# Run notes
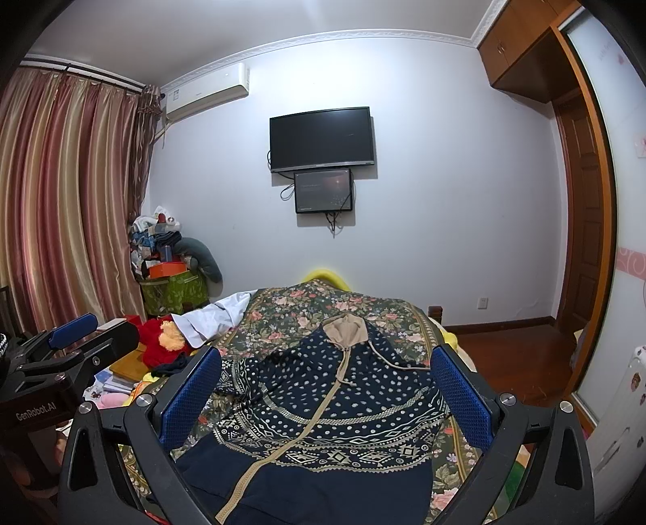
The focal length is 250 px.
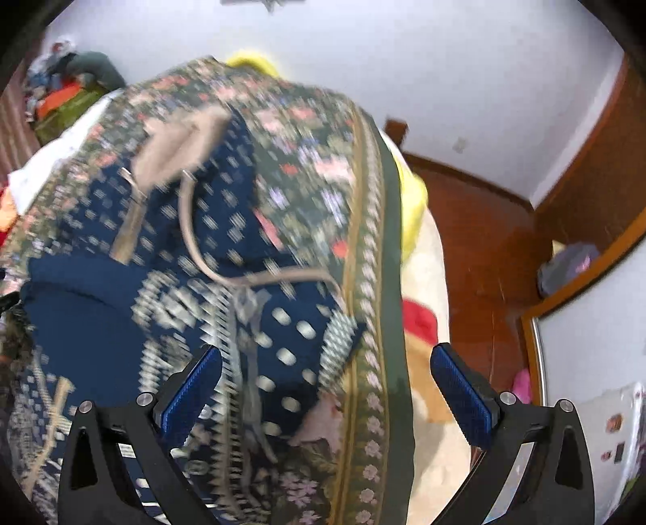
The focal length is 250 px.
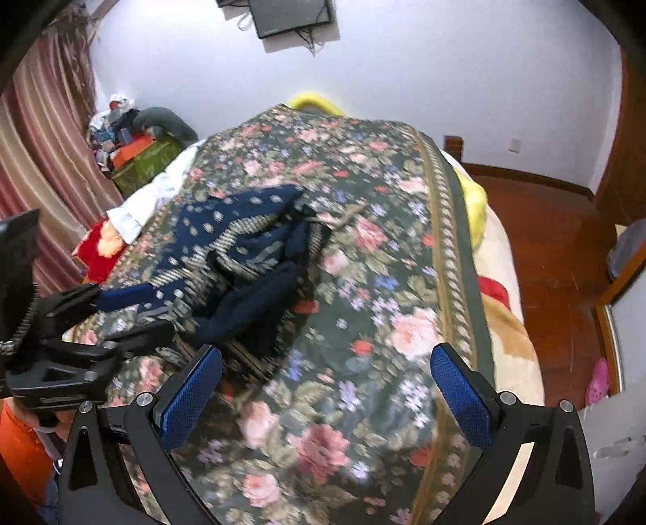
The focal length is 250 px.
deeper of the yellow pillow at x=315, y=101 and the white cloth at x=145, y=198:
the yellow pillow
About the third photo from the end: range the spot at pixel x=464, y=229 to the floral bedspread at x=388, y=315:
1173 millimeters
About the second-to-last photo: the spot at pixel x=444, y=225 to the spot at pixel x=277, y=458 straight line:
1303 millimeters
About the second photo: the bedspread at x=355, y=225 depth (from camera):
268 millimeters
